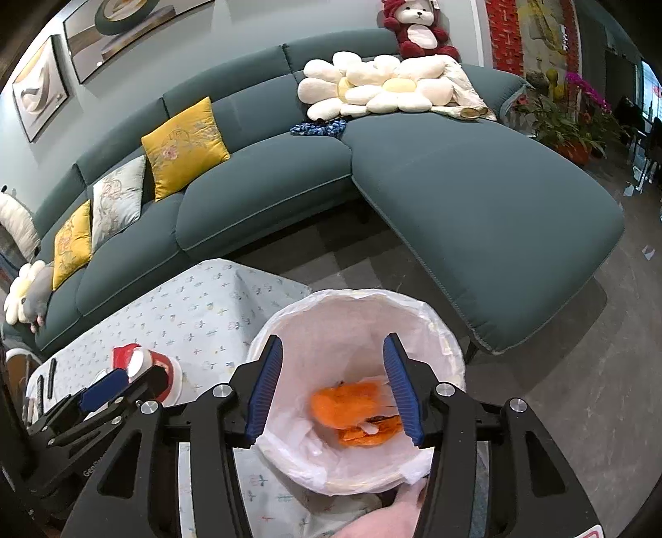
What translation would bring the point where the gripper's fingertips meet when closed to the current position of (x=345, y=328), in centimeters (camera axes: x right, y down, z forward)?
(1.7, 3.9, 25.1)

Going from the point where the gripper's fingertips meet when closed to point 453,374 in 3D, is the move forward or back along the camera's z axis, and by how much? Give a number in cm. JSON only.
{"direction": "forward", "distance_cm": 11.0}

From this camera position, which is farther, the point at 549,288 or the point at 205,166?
the point at 205,166

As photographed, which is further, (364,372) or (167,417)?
(364,372)

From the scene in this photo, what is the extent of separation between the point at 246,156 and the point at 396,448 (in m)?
1.09

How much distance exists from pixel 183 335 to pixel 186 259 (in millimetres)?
565

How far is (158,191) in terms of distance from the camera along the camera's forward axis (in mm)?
957

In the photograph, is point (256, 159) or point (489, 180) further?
point (256, 159)

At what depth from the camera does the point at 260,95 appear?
3.355ft

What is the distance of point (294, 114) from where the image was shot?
3.538 feet

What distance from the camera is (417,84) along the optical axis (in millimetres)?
895

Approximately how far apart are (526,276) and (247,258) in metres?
1.08

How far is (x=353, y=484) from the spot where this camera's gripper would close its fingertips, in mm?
170

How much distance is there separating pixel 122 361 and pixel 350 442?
40.2 centimetres

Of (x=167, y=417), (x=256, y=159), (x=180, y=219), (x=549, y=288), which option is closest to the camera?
(x=167, y=417)

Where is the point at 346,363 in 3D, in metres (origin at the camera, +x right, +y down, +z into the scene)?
(0.023, 0.156, 0.449)

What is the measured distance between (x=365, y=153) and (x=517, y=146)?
53.0cm

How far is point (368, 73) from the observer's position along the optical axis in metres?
0.96

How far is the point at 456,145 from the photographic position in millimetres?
637

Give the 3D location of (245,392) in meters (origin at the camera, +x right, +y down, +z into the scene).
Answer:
(-0.031, 0.041, 0.081)

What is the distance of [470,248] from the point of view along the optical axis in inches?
17.45

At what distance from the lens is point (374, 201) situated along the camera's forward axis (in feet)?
2.34

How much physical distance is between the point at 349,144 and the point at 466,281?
2.223 ft

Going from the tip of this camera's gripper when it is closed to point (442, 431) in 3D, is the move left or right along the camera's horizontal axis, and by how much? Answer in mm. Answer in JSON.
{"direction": "right", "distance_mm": 32}

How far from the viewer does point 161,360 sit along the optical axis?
30.4 centimetres

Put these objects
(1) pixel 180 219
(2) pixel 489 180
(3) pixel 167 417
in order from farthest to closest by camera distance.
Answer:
(1) pixel 180 219 > (2) pixel 489 180 > (3) pixel 167 417

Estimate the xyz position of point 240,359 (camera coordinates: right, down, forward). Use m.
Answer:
(-0.130, 0.114, 0.328)
